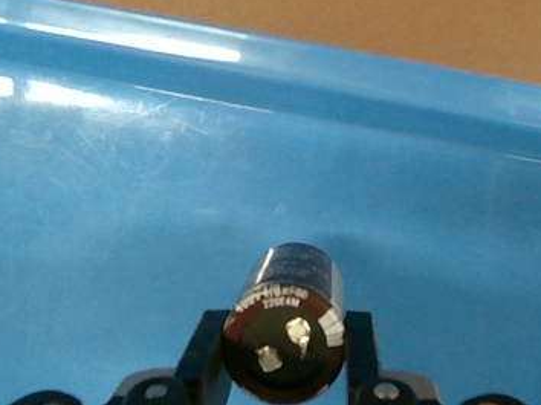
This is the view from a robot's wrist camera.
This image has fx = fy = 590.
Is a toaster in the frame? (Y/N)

N

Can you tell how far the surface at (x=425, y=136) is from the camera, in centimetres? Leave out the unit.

21.7

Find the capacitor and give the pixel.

(x=283, y=324)

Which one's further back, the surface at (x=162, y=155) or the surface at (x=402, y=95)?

surface at (x=162, y=155)

